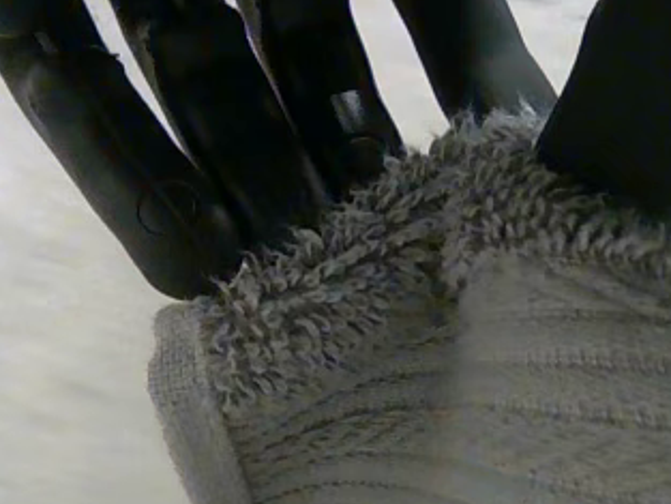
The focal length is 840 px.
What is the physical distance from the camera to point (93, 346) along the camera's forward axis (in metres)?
0.53

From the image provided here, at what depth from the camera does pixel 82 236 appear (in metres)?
0.54

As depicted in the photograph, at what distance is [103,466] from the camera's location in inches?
20.50

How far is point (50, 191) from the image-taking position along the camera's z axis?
54.6cm
